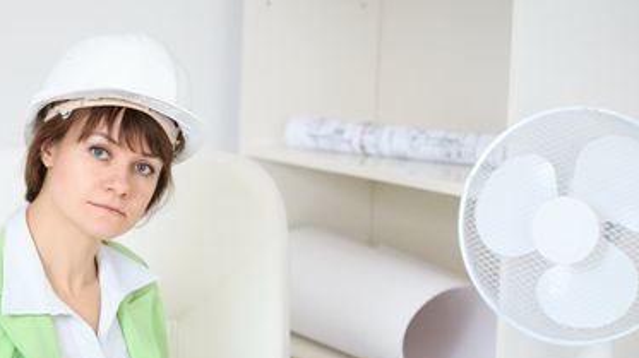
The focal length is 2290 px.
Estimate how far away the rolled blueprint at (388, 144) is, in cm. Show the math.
Edge pixels: (284, 131), (482, 151)
True size ≈ 37.6 cm
Apparent size = √((482 − 284)² + (151 − 131)²) = 199 px
Depth = focal length × true size ÷ apparent size = 2290 × 37.6 ÷ 199 = 432.7 cm
